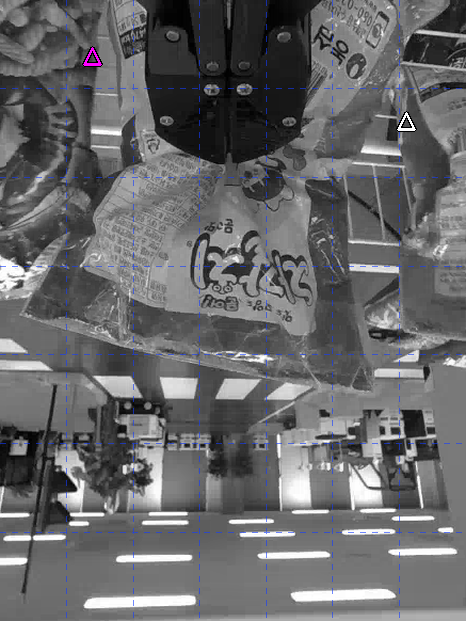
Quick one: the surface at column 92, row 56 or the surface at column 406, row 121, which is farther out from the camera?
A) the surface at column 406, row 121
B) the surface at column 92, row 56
A

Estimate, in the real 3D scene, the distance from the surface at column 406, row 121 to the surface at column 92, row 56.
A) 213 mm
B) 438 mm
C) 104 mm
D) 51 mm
A

